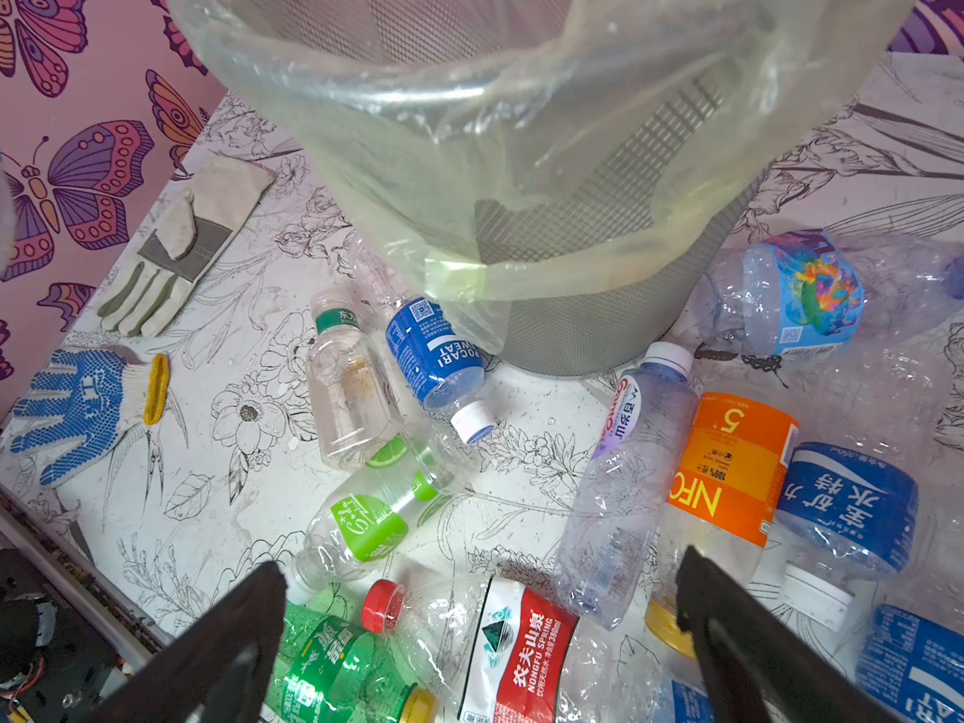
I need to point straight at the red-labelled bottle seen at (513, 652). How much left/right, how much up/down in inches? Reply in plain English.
You'd go 0.8 inches to the right and 7.6 inches down.
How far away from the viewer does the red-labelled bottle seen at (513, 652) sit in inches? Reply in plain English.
That's 10.5 inches.
